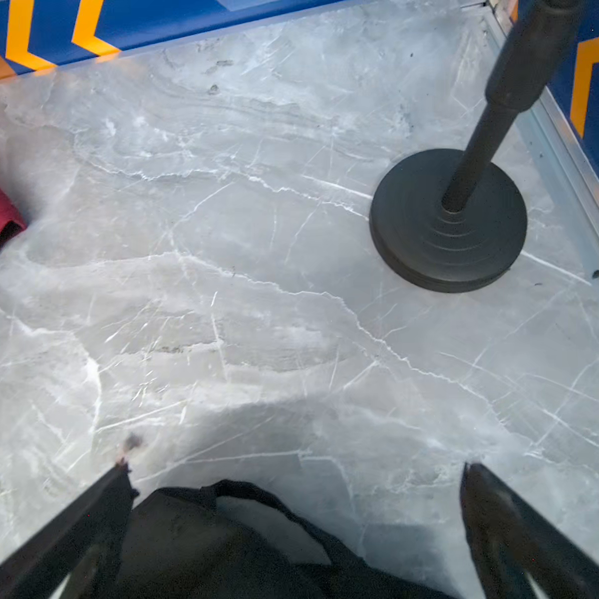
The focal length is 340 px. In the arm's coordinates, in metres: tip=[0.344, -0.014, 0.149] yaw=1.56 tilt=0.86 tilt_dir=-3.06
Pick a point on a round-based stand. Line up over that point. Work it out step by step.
Round-based stand: pixel (448, 223)
Going straight down, the gripper lands at: (319, 460)
Gap right in the picture ≈ 0.098 m
Gap up in the picture ≈ 0.150 m
Picture right, in the arm's axes = (cos(yaw), sin(yaw)) = (cos(1.56), sin(1.56)) = (0.011, 1.000)
Picture up, in the arm's axes = (-sin(yaw), cos(yaw)) = (-1.000, 0.011)
Move = gap right · picture right + gap up · picture up = 0.098 · (0.011, 1.000) + 0.150 · (-1.000, 0.011) = (-0.149, 0.100) m
New position = tip + move = (0.344, -0.014) + (-0.149, 0.100) = (0.195, 0.086) m
Distance to move = √((-0.149)² + 0.100²) = 0.179 m
Lined up before moving (within 0.02 m)? 0.179 ≥ 0.02, so no
